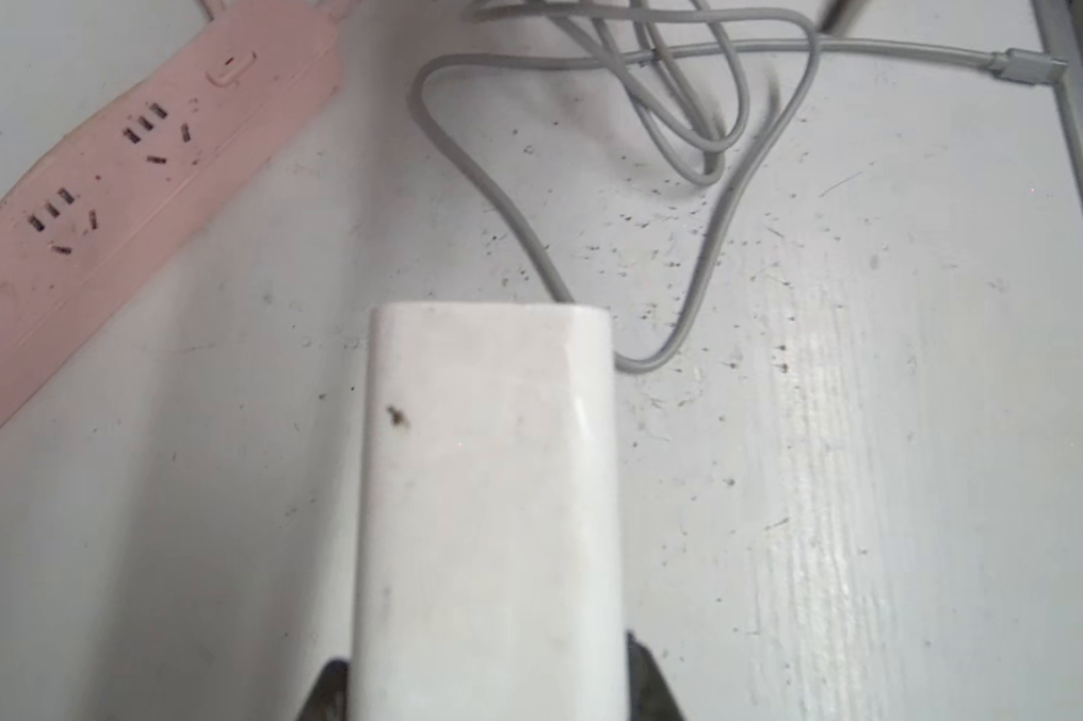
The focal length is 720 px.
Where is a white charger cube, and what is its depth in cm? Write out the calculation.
Location: (489, 643)
Edge pixels: (357, 591), (620, 593)
Apparent size = √((620 − 357)² + (593 − 591)²) = 263 px
Actual size ≈ 2.9 cm
Depth = focal length × actual size ÷ apparent size = 720 × 2.9 ÷ 263 = 7.9 cm
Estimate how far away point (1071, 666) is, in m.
0.212
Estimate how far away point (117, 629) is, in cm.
22.4
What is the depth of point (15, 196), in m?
0.250
